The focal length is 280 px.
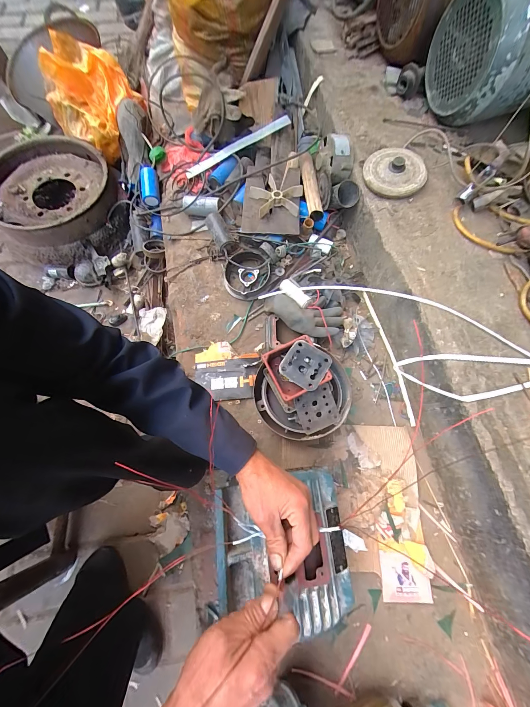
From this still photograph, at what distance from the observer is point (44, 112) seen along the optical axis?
114.5 cm

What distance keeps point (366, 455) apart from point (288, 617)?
1.193 feet

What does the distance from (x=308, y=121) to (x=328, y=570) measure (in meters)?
1.182

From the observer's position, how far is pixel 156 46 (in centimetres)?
127.1

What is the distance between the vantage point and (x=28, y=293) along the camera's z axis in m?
0.269

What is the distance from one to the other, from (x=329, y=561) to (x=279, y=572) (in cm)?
9.8

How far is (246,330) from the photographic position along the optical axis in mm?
719

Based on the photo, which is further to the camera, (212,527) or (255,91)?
(255,91)

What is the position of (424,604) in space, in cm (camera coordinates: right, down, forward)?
(29.8, 46.7, 51.4)

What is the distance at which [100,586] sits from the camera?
1.825ft

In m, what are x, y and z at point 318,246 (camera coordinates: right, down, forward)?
(0.146, -0.291, 0.744)

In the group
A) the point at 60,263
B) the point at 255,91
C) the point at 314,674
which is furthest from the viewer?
the point at 60,263

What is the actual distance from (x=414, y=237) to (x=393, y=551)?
647 millimetres

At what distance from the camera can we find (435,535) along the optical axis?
554mm

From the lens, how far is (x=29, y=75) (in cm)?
100.4

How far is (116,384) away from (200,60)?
1292 mm

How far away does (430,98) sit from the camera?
69.4 cm

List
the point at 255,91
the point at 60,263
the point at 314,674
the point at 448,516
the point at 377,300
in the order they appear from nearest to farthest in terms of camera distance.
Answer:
the point at 314,674
the point at 448,516
the point at 377,300
the point at 255,91
the point at 60,263

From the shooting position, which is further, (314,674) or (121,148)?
(121,148)

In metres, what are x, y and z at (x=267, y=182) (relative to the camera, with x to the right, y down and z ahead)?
(0.007, -0.496, 0.796)

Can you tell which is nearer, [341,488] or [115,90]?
[341,488]

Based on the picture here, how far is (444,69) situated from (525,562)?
0.988m

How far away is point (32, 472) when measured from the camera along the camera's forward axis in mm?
210
